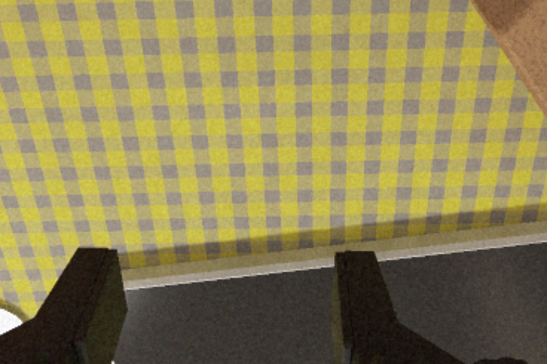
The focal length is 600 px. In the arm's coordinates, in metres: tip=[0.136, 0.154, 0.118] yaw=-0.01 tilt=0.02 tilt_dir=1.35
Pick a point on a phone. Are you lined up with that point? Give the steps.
Phone: pixel (278, 321)
Spot straight below the gripper: (247, 121)
Gap right in the image ≈ 0.009 m
Gap up in the image ≈ -0.066 m
Image right, in the arm's axes = (cos(yaw), sin(yaw)) = (cos(-0.01), sin(-0.01)) = (1.000, -0.010)
Image up, in the arm's axes = (-sin(yaw), cos(yaw)) = (0.010, 1.000)
Move = gap right × image right + gap up × image up = 0.009 × (1.000, -0.010) + (-0.066) × (0.010, 1.000) = (0.008, -0.066) m
Target = tip + move = (0.136, 0.154) + (0.008, -0.066) = (0.144, 0.088) m
Distance to move = √(0.008² + (-0.066)²) = 0.066 m
Lined up (within 0.02 m)? 0.066 ≥ 0.02, so no
